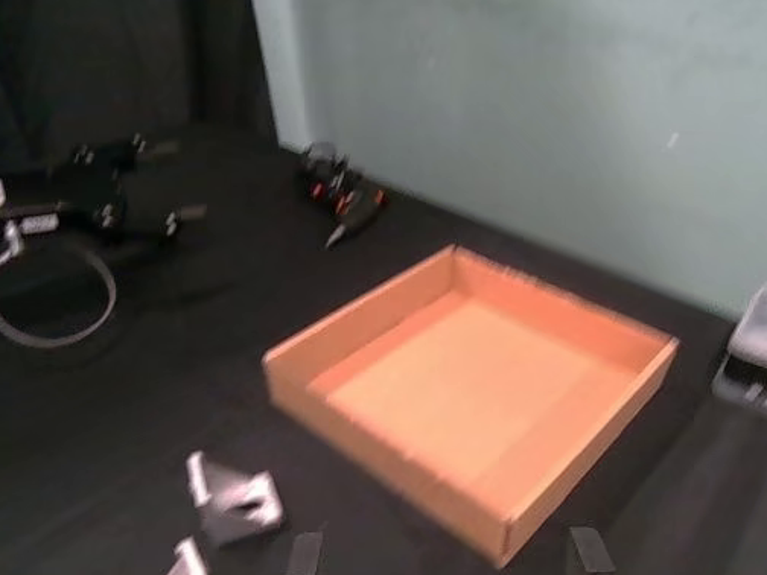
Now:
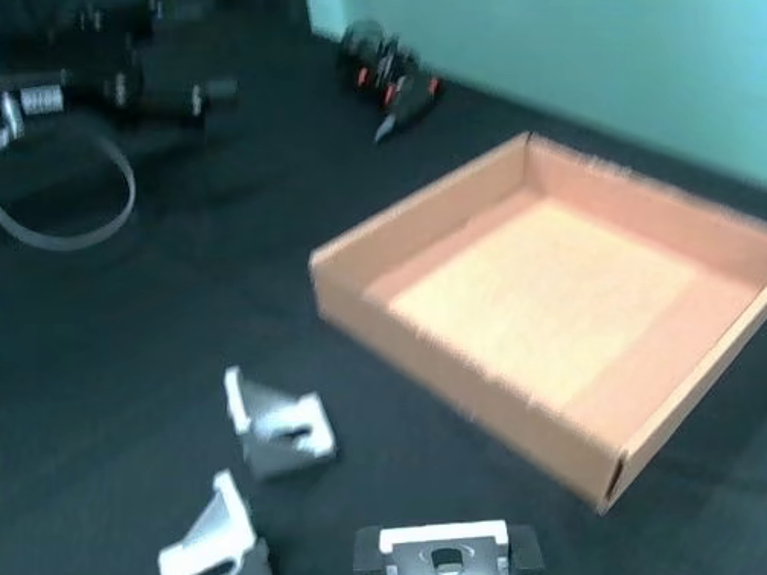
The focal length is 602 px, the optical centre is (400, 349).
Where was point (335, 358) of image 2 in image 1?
[284, 440]
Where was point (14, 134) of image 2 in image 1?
[14, 253]
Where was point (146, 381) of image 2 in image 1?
[120, 462]
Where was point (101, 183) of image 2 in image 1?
[83, 283]
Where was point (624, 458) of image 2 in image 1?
[509, 524]
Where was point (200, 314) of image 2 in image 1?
[168, 403]
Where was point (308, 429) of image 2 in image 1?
[259, 502]
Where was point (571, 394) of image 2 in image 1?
[480, 469]
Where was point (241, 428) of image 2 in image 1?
[201, 502]
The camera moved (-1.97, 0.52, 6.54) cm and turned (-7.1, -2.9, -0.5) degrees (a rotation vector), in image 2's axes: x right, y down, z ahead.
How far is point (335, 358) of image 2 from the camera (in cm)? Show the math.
Same point in image 1: (284, 440)
Lens distortion: small
Corrected for the turn = (284, 440) rotated by (7.1, 2.9, 0.5) degrees = (316, 363)
Parallax in x = 316 - 335 = -19 px
Pixels from centre = 316 - 400 = -84 px
Depth = (focal length · move right - pixels from centre · move ahead) / parallax = (602 · (-1.97) - (-84) · 6.54) / (-19) = (-1185.94 - (-549.36)) / (-19) = -636.58 / (-19) = 33.5 cm
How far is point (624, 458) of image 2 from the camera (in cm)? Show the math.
Same point in image 1: (509, 524)
Lens distortion: small
Corrected for the turn = (509, 524) rotated by (7.1, 2.9, 0.5) degrees = (536, 448)
Parallax in x = 536 - 624 = -88 px
Pixels from centre = 536 - 400 = 136 px
Depth = (focal length · move right - pixels from centre · move ahead) / parallax = (602 · (-1.97) - 136 · 6.54) / (-88) = (-1185.94 - 889.44) / (-88) = -2075.38 / (-88) = 23.6 cm
